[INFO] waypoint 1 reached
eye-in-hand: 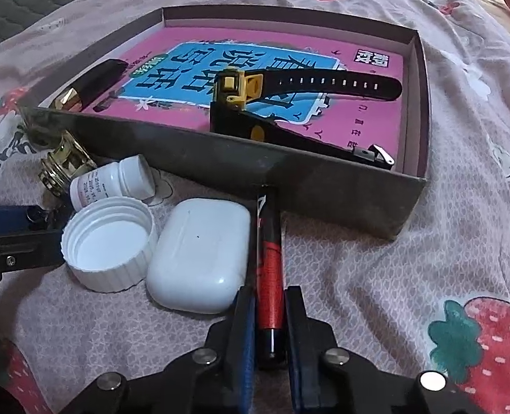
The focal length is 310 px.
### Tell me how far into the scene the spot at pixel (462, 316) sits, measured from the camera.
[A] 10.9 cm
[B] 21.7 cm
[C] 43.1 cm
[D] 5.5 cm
A

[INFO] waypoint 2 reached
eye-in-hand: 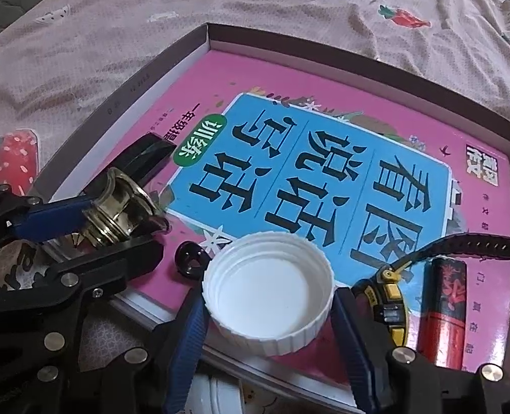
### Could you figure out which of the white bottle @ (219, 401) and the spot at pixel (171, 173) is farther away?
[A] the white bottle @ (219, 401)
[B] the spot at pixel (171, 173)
B

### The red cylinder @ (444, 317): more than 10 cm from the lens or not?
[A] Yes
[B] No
A

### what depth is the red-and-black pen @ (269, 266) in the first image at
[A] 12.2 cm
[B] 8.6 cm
A

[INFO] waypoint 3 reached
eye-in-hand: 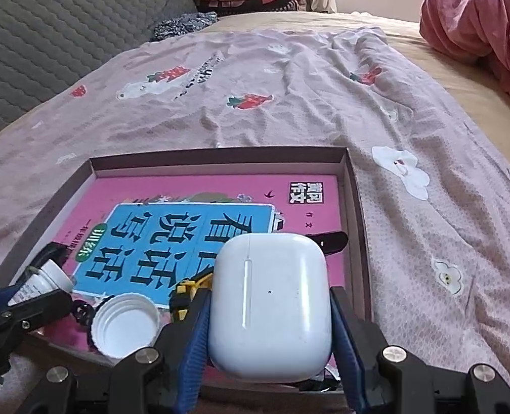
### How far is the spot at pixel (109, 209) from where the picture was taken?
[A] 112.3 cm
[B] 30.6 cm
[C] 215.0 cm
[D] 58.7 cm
B

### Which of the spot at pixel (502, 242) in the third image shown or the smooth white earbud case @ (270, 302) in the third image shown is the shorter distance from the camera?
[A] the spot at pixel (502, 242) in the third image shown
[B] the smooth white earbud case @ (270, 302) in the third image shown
B

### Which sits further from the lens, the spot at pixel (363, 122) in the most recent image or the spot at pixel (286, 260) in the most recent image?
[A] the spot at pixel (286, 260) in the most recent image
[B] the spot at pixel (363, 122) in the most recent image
B

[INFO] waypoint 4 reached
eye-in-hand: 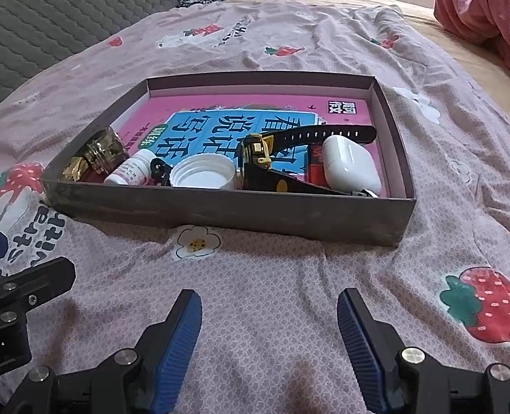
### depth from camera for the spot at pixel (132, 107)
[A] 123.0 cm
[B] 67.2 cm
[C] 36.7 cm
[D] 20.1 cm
C

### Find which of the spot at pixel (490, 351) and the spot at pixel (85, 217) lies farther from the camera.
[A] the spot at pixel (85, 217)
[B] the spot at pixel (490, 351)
A

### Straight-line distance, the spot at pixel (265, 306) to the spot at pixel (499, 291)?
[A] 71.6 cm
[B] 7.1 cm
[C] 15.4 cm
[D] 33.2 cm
C

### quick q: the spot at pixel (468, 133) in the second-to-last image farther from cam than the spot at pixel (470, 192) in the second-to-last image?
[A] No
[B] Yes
B

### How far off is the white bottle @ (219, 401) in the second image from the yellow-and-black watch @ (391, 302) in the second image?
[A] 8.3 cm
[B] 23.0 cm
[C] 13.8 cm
A

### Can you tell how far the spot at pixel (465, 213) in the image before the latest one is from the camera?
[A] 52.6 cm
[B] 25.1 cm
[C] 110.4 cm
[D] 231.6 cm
B

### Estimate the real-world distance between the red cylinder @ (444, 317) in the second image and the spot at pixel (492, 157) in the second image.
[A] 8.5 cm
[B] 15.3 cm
B

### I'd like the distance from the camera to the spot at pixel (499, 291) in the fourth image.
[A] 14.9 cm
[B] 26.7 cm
A

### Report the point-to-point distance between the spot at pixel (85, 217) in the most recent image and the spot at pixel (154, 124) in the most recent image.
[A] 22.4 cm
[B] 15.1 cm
B

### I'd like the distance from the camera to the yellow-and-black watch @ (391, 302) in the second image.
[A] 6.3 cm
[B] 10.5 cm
B

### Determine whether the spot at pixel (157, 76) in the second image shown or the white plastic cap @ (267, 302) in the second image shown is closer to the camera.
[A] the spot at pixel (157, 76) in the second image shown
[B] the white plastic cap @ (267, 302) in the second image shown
B

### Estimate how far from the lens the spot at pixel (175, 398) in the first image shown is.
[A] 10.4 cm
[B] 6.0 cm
B

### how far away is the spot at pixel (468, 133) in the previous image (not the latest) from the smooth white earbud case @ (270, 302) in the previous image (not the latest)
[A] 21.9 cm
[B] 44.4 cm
B

